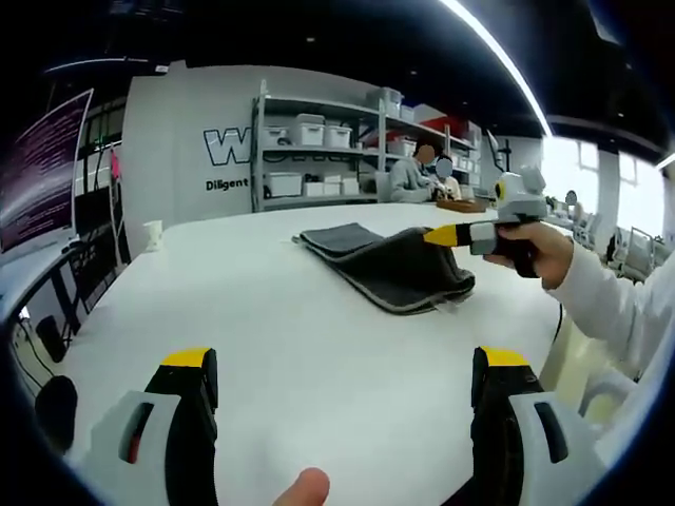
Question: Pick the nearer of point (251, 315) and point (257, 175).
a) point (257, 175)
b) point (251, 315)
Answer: b

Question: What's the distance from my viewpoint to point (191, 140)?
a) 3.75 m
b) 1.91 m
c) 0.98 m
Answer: b

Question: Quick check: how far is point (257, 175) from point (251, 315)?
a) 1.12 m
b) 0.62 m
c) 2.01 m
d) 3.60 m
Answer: c

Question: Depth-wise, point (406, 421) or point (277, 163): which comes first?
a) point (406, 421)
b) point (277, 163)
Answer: a

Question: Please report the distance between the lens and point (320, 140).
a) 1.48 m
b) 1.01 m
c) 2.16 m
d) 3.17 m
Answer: c

